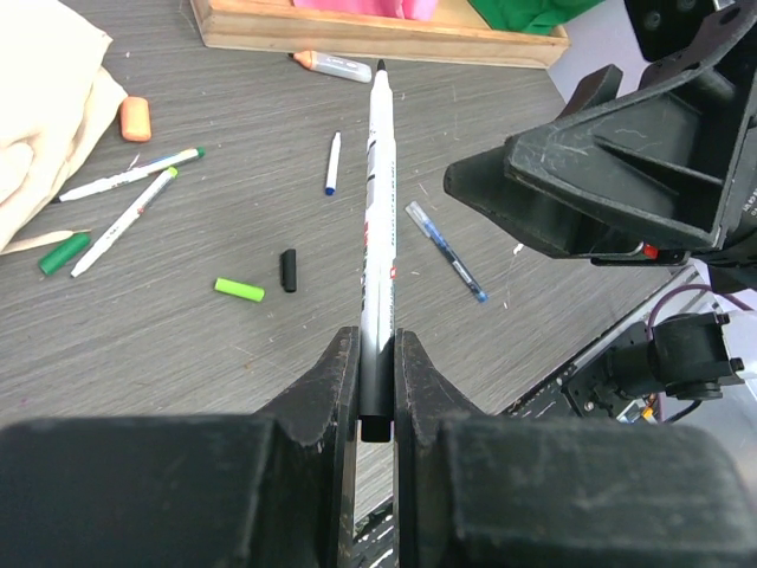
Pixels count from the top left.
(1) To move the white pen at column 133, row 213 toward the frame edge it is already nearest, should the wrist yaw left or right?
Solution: right
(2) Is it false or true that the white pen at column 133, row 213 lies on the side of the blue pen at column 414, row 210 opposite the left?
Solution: false
